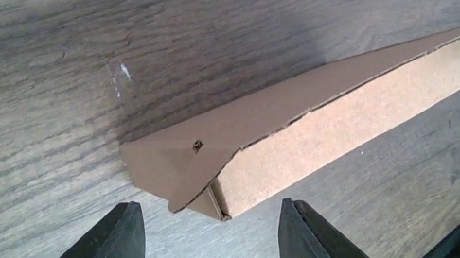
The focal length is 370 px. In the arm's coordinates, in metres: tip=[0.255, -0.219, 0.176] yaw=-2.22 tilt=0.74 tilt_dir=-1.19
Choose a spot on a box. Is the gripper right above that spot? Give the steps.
Box: at (220, 162)
Going straight down, the gripper lands at: (105, 185)
Offset right in the picture ≈ 0.010 m
Offset up in the picture ≈ 0.015 m
Picture right, in the arm's axes = (cos(yaw), sin(yaw)) = (cos(-2.22), sin(-2.22)) = (-0.605, -0.797)
Picture up, in the arm's axes = (-sin(yaw), cos(yaw)) = (0.797, -0.605)
Move = offset right × picture right + offset up × picture up = 0.010 × (-0.605, -0.797) + 0.015 × (0.797, -0.605) = (0.006, -0.017) m
Target = tip + move = (0.255, -0.219) + (0.006, -0.017) = (0.261, -0.236) m
Distance to move = √(0.006² + (-0.017)²) = 0.018 m
Lined up (within 0.02 m)? 0.018 < 0.02, so yes
